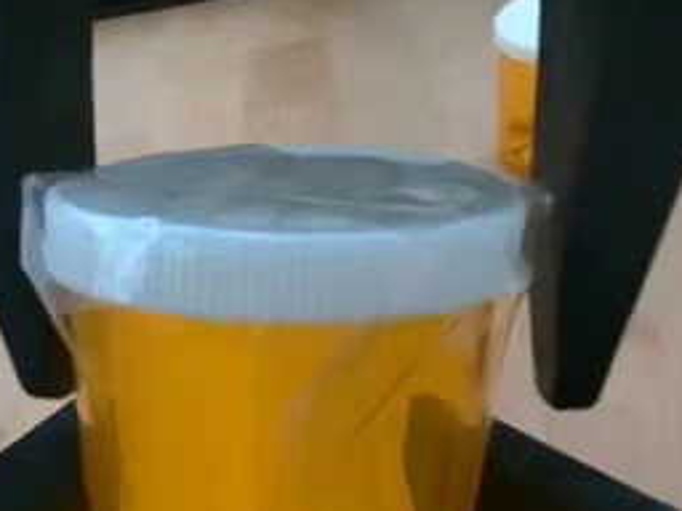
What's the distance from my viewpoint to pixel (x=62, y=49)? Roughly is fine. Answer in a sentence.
Seen from the camera, pixel (x=62, y=49) lies at a depth of 0.10 m.
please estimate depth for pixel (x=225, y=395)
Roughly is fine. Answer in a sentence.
Pixel (x=225, y=395) appears at a camera distance of 0.07 m.
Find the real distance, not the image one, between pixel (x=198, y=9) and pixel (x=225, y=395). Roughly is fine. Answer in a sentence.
A straight line from pixel (x=198, y=9) to pixel (x=225, y=395) would be 0.49 m long.
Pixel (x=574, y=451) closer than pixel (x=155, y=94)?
yep
